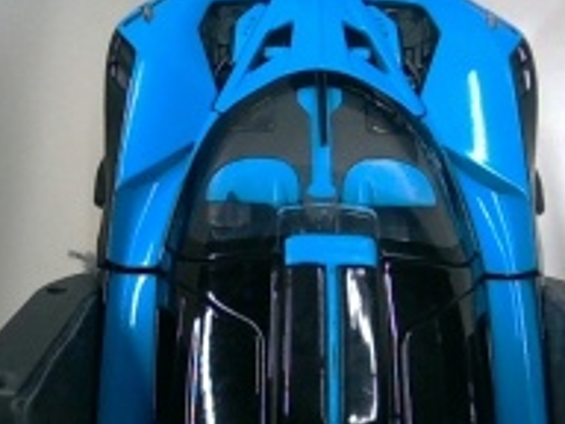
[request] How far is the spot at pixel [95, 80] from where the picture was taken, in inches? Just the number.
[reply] 8.5
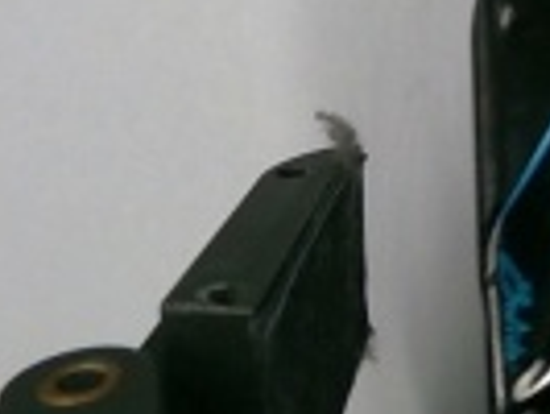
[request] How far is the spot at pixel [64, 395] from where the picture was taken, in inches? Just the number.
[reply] 2.8
